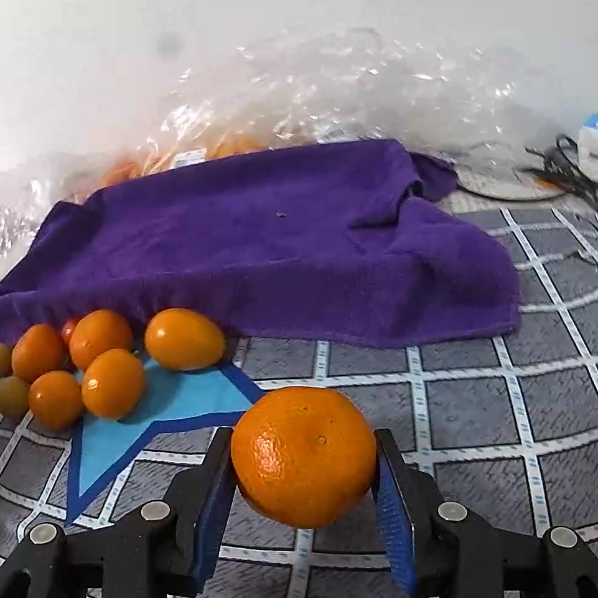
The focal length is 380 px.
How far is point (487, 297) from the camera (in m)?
0.167
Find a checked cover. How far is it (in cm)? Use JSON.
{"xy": [575, 445], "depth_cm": 11.7}
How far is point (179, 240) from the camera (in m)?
0.288
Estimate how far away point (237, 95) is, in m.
0.387
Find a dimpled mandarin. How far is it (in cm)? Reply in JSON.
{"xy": [303, 458], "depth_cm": 9.4}
